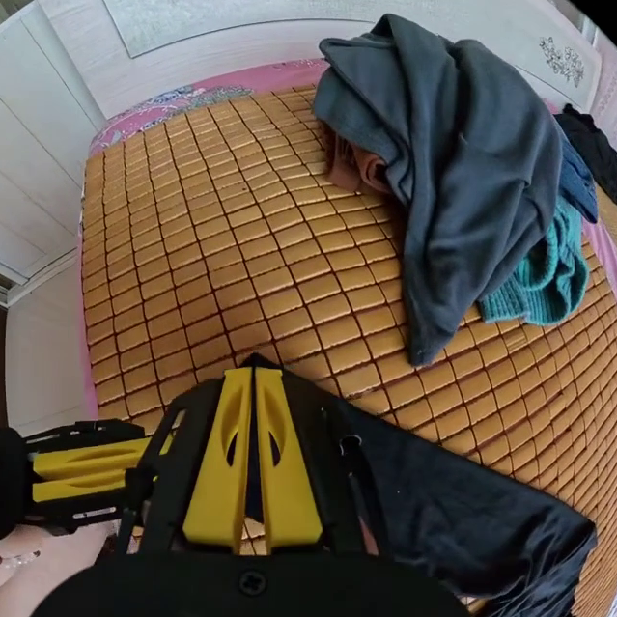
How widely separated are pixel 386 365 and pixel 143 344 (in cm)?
23.6

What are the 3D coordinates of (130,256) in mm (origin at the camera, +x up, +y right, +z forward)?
(70, -200, 271)

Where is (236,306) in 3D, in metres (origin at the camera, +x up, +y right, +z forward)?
(0.003, -0.069, 0.255)

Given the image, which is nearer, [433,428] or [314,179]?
[433,428]

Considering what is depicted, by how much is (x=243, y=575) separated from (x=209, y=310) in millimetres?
237

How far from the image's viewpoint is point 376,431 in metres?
0.22

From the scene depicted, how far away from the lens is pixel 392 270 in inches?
11.13

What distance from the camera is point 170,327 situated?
0.790 ft

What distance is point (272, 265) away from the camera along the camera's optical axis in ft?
0.90

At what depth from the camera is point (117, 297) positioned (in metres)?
0.25

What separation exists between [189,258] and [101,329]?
0.12 meters

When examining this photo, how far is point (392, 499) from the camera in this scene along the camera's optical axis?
0.20m

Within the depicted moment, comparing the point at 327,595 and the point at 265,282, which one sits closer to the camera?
the point at 327,595

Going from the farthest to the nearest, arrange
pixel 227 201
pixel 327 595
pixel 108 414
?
pixel 227 201
pixel 108 414
pixel 327 595

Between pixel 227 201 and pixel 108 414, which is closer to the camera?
pixel 108 414

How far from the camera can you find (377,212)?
312 millimetres

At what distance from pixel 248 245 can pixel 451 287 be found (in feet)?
0.66

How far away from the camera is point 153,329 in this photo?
239 millimetres

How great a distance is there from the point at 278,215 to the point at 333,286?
103 millimetres

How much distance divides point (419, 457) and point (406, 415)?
0.130 feet

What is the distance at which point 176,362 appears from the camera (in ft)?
0.75

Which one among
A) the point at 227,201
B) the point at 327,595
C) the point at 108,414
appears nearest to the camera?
the point at 327,595

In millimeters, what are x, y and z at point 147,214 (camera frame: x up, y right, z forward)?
(127, -193, 297)
